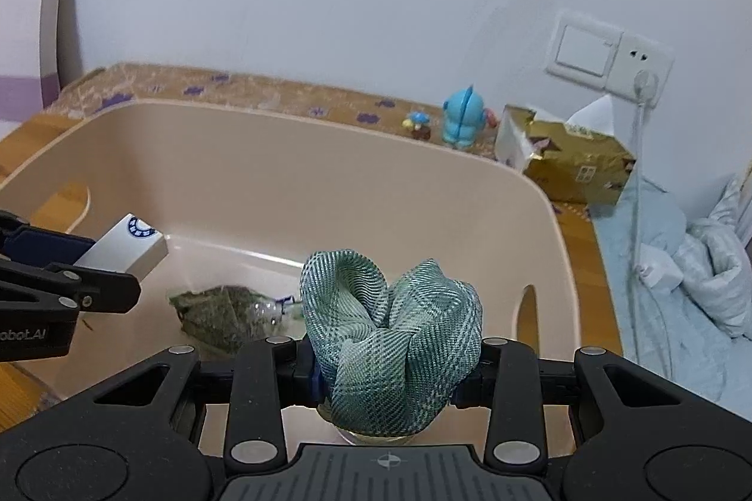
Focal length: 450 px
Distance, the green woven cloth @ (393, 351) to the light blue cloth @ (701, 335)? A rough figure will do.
50 cm.
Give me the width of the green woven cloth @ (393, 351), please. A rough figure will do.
4 cm.
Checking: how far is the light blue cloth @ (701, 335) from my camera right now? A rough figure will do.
42 cm.
